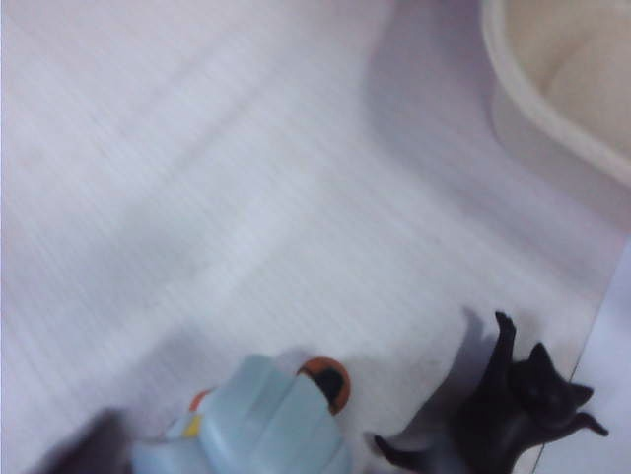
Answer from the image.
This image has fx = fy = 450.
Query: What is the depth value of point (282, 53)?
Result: 6.6 in
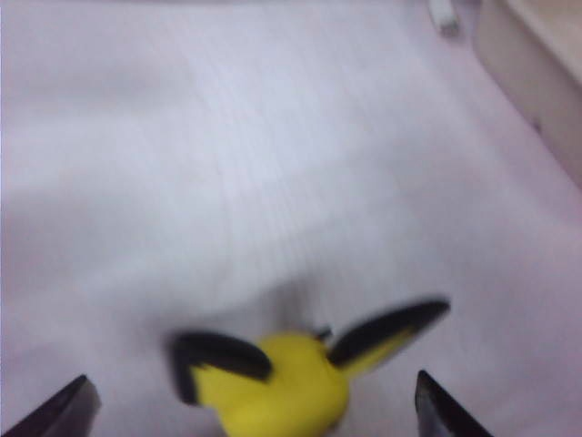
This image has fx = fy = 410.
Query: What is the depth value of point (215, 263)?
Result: 6.4 in
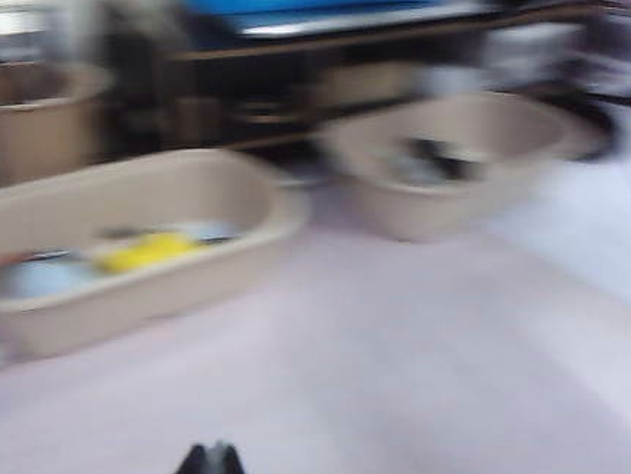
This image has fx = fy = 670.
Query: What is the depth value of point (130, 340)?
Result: 13.6 in
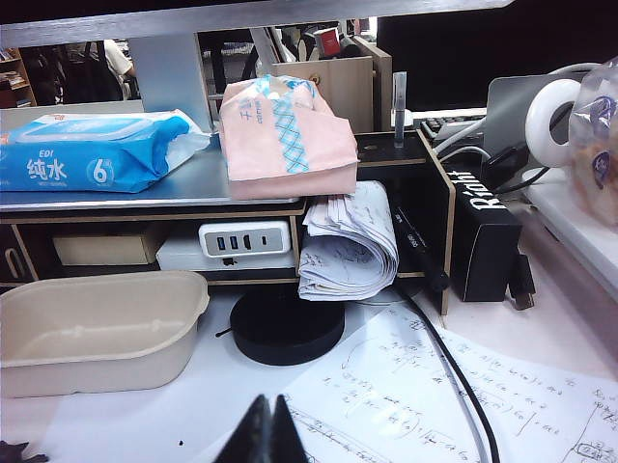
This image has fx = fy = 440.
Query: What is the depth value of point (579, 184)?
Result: 16.8 in
